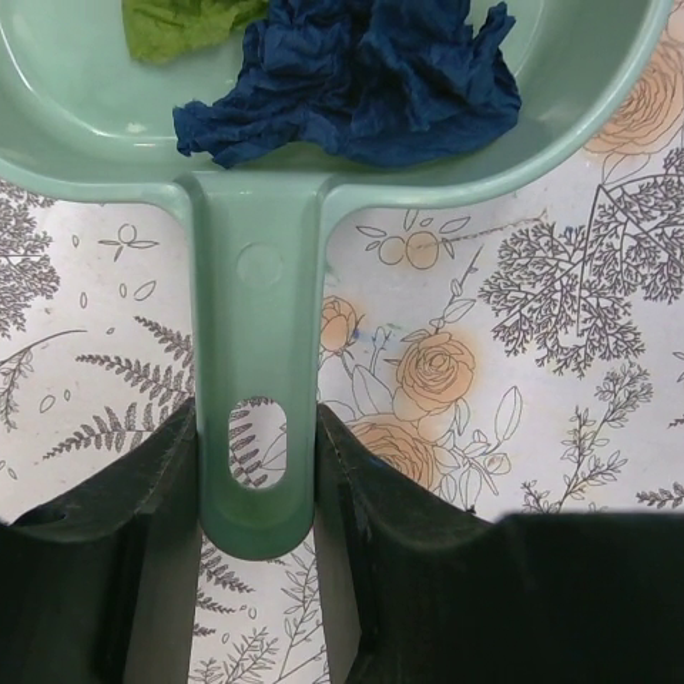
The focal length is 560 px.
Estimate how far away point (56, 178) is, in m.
0.104
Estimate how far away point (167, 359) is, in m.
0.206
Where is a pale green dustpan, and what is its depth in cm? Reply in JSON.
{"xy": [33, 84], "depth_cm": 12.4}
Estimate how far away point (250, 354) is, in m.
0.119
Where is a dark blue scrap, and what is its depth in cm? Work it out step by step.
Pixel: (381, 81)
Edge pixels: (235, 84), (514, 81)
Apparent span = √((514 - 235)² + (84 - 81)²) = 279 px
Real span ≈ 5.5 cm
Distance from the camera = focal length × real span / apparent span = 560 × 5.5 / 279 = 11.0 cm
